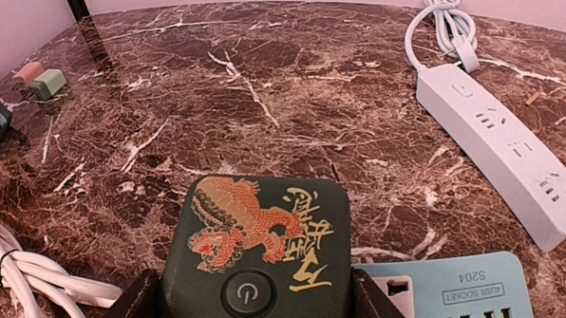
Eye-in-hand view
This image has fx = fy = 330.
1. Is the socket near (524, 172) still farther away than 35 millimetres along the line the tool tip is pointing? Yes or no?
Yes.
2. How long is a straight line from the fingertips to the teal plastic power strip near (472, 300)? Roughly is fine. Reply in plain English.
roughly 105 millimetres
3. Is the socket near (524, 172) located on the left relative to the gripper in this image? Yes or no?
No.
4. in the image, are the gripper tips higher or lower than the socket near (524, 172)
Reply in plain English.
In the image, the gripper tips appear lower than the socket near (524, 172).
